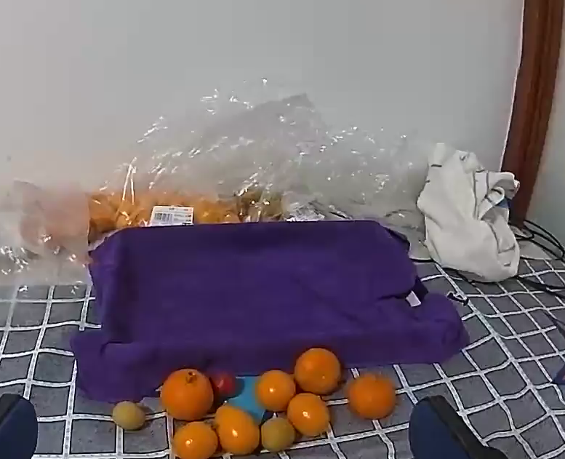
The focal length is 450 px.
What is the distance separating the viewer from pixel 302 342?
1.248 feet

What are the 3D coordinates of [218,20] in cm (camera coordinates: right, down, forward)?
(-8.2, -29.8, 58.1)

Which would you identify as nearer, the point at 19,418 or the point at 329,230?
the point at 19,418

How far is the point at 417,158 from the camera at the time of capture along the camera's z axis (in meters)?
0.678

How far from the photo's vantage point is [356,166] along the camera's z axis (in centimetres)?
66.1

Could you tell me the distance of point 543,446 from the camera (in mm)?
312

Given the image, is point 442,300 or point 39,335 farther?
point 442,300

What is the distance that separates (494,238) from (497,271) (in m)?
0.042

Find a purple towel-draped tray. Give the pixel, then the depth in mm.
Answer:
[261, 296], 479 mm

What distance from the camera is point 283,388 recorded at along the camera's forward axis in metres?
0.345

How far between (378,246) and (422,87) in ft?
1.053

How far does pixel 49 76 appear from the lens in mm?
547

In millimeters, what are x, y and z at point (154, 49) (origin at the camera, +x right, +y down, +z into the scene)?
(-172, -256, 575)

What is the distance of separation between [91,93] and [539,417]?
0.671 meters

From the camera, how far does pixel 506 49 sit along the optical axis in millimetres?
708

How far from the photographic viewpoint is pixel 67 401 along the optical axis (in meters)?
0.325

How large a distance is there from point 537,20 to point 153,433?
2.802 feet

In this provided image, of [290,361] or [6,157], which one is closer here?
[290,361]
